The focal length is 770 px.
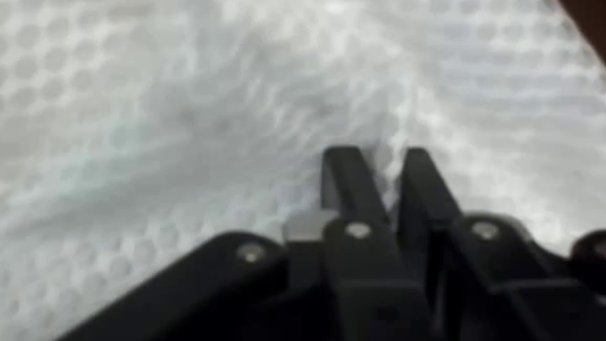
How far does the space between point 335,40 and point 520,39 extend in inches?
1.62

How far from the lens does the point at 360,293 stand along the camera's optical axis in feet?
0.345

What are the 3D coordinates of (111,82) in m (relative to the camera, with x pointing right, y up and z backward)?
(-0.040, 0.018, -0.156)

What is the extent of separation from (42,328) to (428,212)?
0.085 meters

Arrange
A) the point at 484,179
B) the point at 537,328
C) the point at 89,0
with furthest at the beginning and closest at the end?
1. the point at 484,179
2. the point at 89,0
3. the point at 537,328

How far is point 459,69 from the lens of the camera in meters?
0.172

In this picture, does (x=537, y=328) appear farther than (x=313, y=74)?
No

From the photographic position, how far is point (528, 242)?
13.1 cm

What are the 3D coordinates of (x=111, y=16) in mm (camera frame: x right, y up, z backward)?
(-39, 31, -152)

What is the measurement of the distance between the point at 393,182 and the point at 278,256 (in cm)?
5.4

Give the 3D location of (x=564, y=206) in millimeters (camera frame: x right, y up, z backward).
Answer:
(62, -8, -187)

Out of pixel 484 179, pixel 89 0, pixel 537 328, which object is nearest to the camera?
pixel 537 328

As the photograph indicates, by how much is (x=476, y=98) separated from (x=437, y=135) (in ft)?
0.041

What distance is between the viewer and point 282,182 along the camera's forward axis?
17.3 cm

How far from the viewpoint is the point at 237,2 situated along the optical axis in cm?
15.4

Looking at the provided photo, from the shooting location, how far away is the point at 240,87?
0.159 meters

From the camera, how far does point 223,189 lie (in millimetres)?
171

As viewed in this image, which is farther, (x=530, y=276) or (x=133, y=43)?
(x=133, y=43)

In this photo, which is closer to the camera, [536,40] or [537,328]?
[537,328]

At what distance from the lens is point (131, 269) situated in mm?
166

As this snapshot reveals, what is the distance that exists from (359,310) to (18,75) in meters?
0.086

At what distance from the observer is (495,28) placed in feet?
0.552

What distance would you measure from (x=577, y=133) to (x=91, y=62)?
11.0 cm
